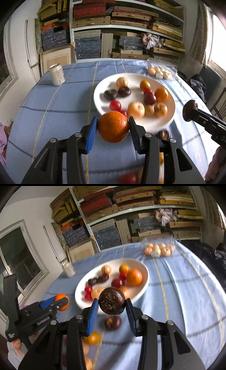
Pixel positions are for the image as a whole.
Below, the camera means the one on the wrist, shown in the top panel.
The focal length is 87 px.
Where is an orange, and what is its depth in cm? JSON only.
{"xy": [113, 126], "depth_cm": 10.2}
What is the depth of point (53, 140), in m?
0.062
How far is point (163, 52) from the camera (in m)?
1.065
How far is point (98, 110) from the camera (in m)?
0.201
